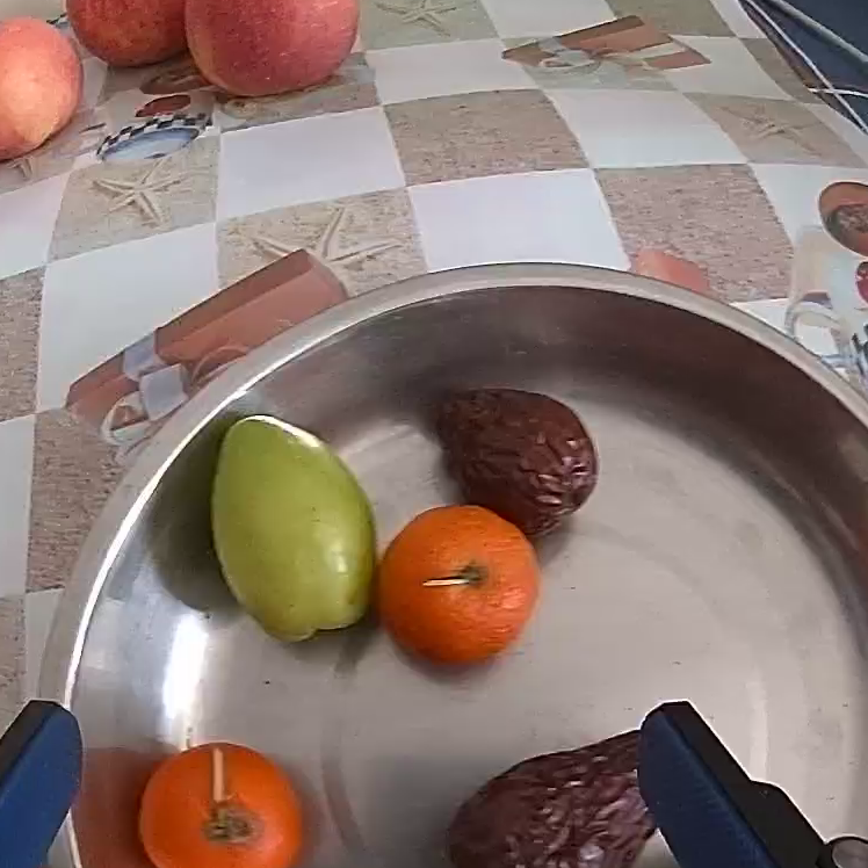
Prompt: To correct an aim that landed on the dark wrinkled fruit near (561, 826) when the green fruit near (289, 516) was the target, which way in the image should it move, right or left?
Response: left

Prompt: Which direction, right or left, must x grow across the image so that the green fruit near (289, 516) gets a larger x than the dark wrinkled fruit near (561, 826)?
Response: left

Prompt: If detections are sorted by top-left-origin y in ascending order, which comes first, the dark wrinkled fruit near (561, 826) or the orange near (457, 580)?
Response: the orange

